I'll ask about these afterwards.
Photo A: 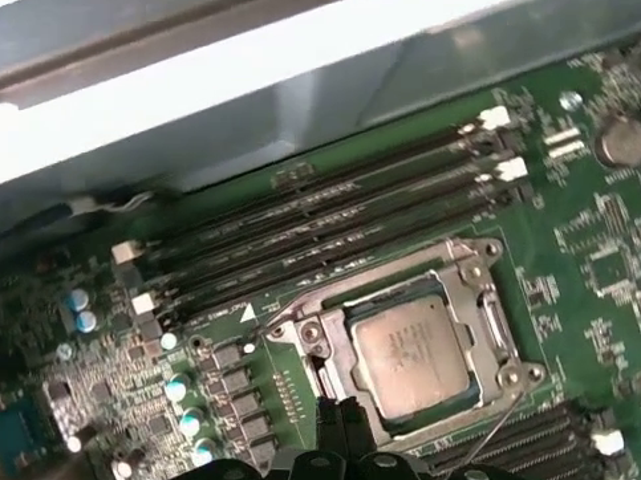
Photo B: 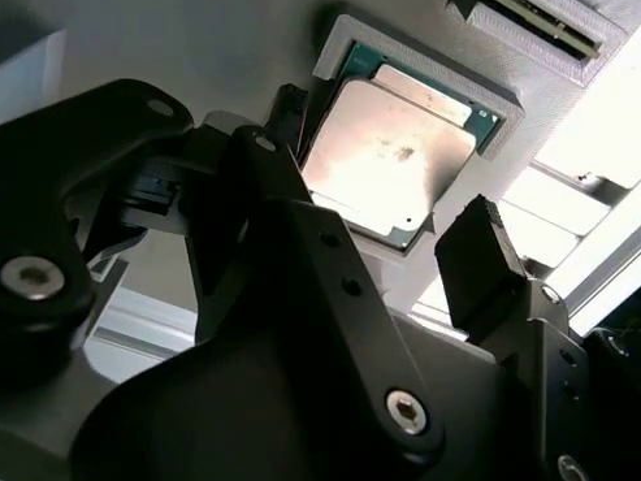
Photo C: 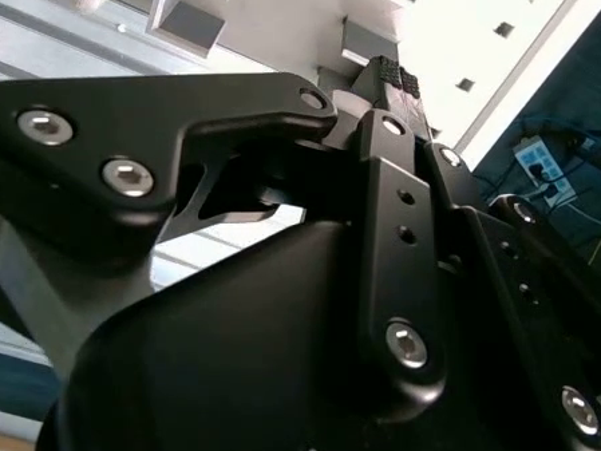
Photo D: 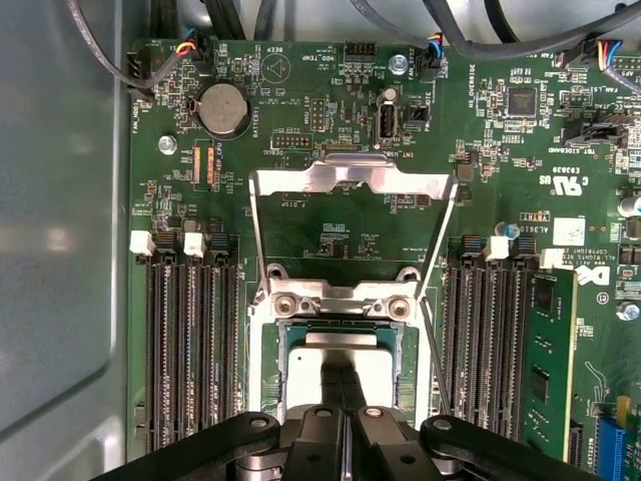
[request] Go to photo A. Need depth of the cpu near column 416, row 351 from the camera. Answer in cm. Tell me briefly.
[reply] Depth: 21.2 cm.
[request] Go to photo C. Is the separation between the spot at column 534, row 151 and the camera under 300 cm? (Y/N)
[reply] Y
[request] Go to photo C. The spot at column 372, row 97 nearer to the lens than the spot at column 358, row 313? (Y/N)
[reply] N
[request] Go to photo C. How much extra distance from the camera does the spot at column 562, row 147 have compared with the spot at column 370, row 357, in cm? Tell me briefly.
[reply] About 119.9 cm.
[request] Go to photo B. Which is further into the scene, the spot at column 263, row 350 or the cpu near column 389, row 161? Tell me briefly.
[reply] I think the cpu near column 389, row 161.
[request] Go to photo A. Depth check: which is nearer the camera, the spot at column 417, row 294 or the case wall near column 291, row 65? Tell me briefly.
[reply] The case wall near column 291, row 65, by the look of it.
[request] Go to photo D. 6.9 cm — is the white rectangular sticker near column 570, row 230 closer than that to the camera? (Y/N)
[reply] N
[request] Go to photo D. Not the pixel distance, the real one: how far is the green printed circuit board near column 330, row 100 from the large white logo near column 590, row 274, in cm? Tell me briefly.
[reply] 13.4 cm
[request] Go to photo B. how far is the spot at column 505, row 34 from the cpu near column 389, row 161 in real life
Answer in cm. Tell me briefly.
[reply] 4.6 cm or so.
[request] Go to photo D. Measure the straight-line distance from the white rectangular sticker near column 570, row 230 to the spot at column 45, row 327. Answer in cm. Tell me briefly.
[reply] Looks like 20.1 cm.
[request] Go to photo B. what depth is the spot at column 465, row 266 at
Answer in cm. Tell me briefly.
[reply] Maybe 14.2 cm.
